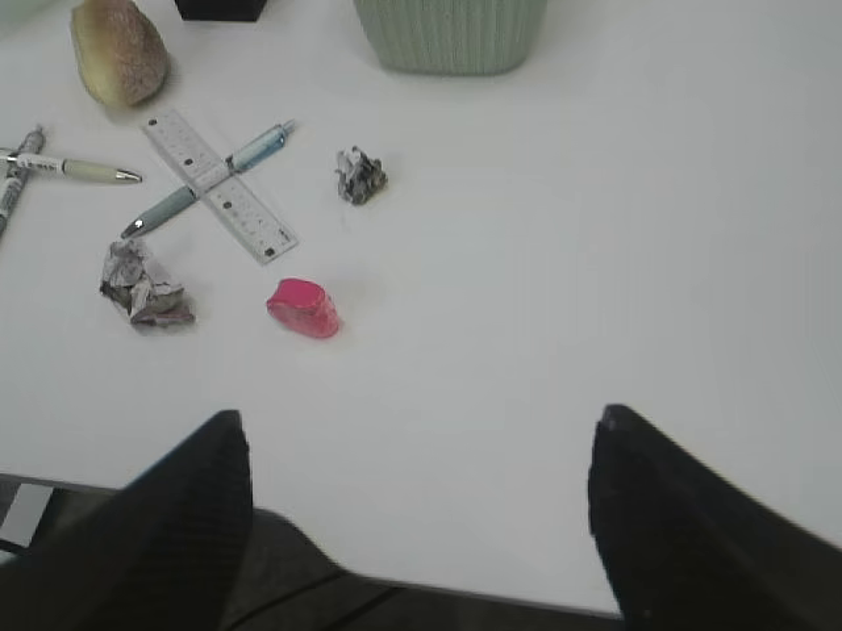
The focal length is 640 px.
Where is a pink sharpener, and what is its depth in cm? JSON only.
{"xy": [299, 305], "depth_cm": 35.8}
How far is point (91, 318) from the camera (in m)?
0.408
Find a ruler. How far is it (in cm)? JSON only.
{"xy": [261, 233], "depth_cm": 43.3}
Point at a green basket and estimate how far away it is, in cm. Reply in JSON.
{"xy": [416, 36], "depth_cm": 47.7}
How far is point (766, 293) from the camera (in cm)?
37.8
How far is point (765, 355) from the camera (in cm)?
35.7
